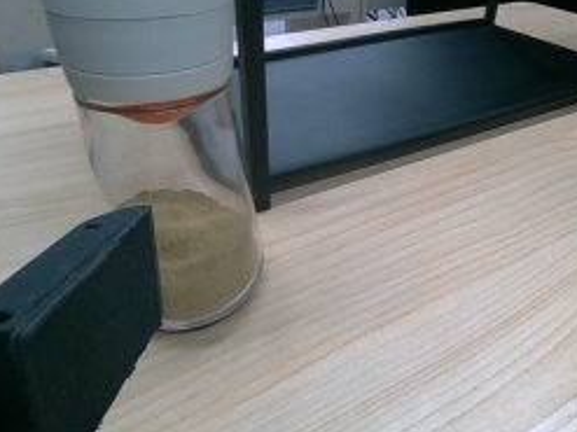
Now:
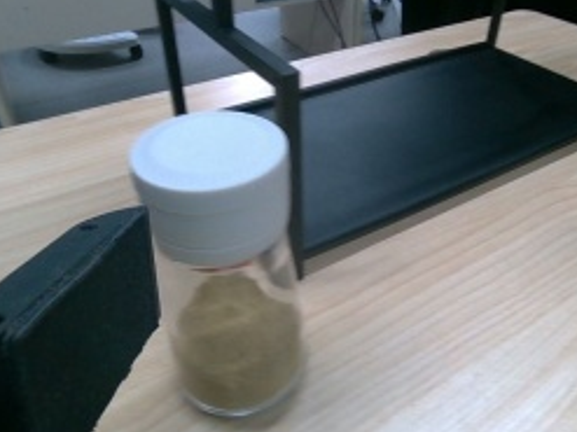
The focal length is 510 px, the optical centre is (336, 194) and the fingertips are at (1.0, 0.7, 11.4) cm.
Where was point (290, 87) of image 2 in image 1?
out of view
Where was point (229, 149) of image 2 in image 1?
out of view
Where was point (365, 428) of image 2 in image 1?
[324, 350]
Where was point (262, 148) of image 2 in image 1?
out of view
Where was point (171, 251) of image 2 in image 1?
[81, 77]
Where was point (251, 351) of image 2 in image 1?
[195, 253]
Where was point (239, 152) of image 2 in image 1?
out of view
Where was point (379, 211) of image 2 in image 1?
[358, 148]
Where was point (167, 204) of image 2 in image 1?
[73, 6]
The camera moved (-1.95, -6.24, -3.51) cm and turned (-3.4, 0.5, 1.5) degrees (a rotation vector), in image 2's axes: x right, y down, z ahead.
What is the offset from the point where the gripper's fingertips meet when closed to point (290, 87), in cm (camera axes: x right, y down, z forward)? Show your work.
In image 1: out of view, so can't triangulate
Depth ≈ 24.8 cm
Right of the camera = (x - centre x) × depth / focal length = (290 - 336) × 24.8 / 510 = -2.2 cm
Down from the camera = (y - centre y) × depth / focal length = (87 - 194) × 24.8 / 510 = -5.2 cm
Offset = (right, down, depth) - fingertips = (-2.2, -5.2, 24.8) - (1.0, 0.7, 11.4) = (-3.2, -5.9, 13.4) cm
Is that point where the fingertips would close? no
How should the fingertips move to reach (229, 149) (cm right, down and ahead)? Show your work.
In image 1: out of view, so can't triangulate
Depth ≈ 18.9 cm
Right of the camera = (x - centre x) × depth / focal length = (229 - 336) × 18.9 / 510 = -4.0 cm
Down from the camera = (y - centre y) × depth / focal length = (149 - 194) × 18.9 / 510 = -1.7 cm
Offset = (right, down, depth) - fingertips = (-4.0, -1.7, 18.9) - (1.0, 0.7, 11.4) = (-5.0, -2.4, 7.5) cm
Is that point where the fingertips would close? no
